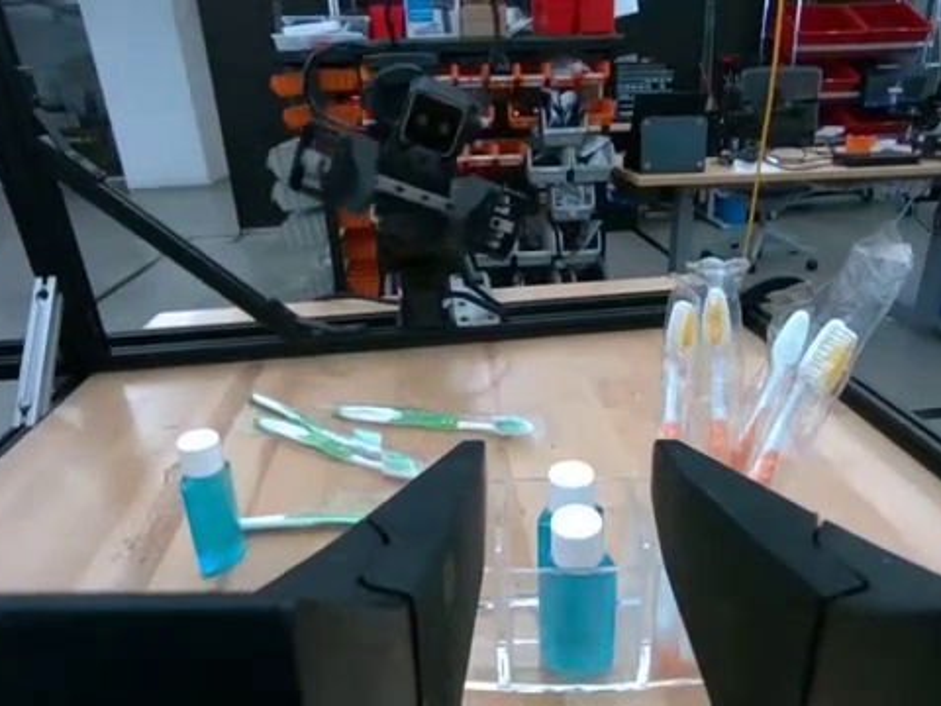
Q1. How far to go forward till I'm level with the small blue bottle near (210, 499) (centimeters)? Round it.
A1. 22

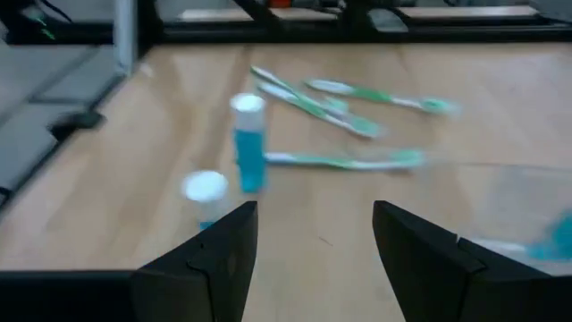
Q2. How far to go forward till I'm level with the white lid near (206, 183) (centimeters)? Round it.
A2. 5

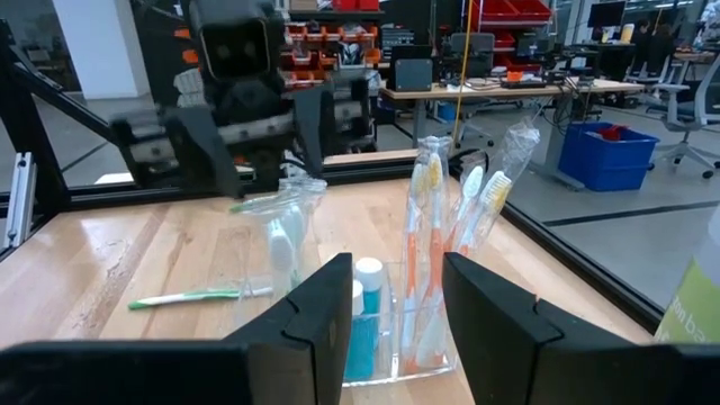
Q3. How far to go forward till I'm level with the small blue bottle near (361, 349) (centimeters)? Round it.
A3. 14

